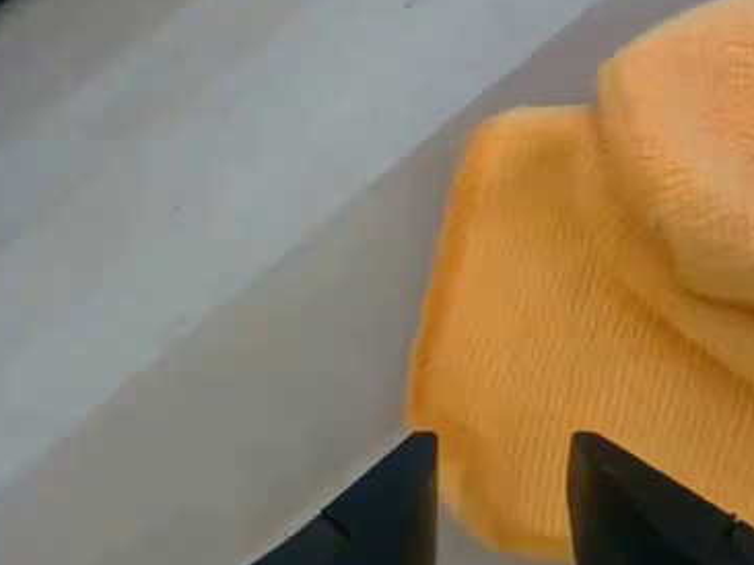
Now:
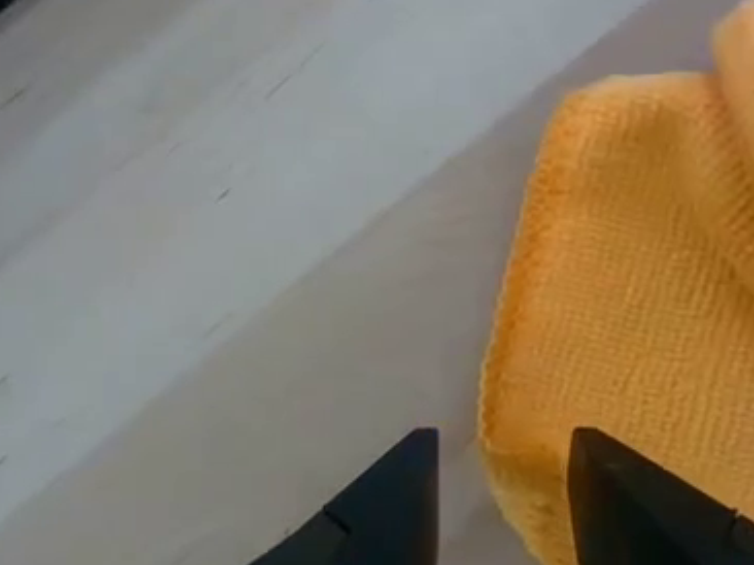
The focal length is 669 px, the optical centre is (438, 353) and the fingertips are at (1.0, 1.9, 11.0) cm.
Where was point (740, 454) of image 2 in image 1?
[628, 419]
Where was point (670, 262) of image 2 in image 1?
[567, 265]
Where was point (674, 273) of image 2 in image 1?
[570, 273]
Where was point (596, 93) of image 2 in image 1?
[505, 121]
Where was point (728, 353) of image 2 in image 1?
[614, 341]
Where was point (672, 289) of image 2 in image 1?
[569, 287]
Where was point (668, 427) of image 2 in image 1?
[569, 405]
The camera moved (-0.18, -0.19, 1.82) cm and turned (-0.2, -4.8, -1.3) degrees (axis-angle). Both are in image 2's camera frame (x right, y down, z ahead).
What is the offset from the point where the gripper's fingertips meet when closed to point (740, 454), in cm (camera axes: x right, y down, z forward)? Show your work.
In image 1: (628, 419)
Lens distortion: small
Without the rotation = (628, 419) rotated by (0.2, 4.8, 1.3) degrees = (689, 424)
Disparity in x = 689 − 740 = -51 px
Pixels from centre = 689 − 438 = 251 px
Depth = (focal length × move right − pixels from centre × move ahead) / disparity = (669 × (-0.18) − 251 × 1.82) / (-51) = (-120.42 − 456.82) / (-51) = -577.24 / (-51) = 11.3 cm
Right of the camera = (x − centre x) × depth / focal length = (740 − 438) × 11.3 / 669 = 5.1 cm
Down from the camera = (y − centre y) × depth / focal length = (454 − 353) × 11.3 / 669 = 1.7 cm
From the fingertips = (right, down, depth) − fingertips = (5.1, 1.7, 11.3) − (1.0, 1.9, 11.0) = (4.1, -0.2, 0.3) cm
Between the fingers? maybe
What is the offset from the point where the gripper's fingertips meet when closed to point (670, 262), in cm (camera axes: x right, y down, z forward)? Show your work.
In image 1: (567, 265)
Lens distortion: small
Without the rotation = (567, 265) rotated by (0.2, 4.8, 1.3) degrees = (628, 264)
Disparity in x = 628 − 670 = -42 px
Pixels from centre = 628 − 438 = 190 px
Depth = (focal length × move right − pixels from centre × move ahead) / disparity = (669 × (-0.18) − 190 × 1.82) / (-42) = (-120.42 − 345.8) / (-42) = -466.22 / (-42) = 11.1 cm
Right of the camera = (x − centre x) × depth / focal length = (670 − 438) × 11.1 / 669 = 3.8 cm
Down from the camera = (y − centre y) × depth / focal length = (262 − 353) × 11.1 / 669 = -1.5 cm
From the fingertips = (right, down, depth) − fingertips = (3.8, -1.5, 11.1) − (1.0, 1.9, 11.0) = (2.8, -3.4, 0.1) cm
Between the fingers? no
